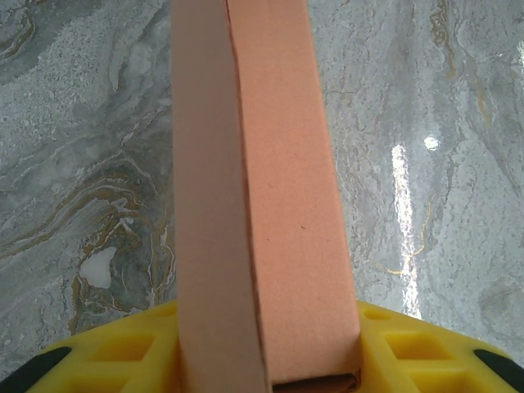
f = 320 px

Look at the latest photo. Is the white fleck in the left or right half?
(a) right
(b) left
b
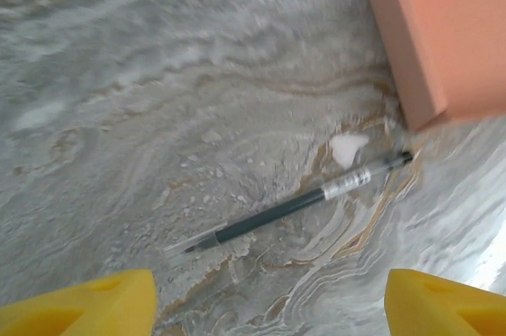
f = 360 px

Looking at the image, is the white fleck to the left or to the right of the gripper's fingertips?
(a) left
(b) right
b
